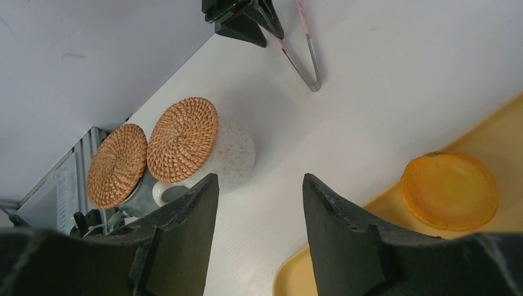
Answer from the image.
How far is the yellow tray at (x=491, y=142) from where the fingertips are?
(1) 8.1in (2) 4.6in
1
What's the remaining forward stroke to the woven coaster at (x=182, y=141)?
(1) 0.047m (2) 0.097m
2
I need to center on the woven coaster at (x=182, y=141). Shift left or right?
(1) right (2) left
2
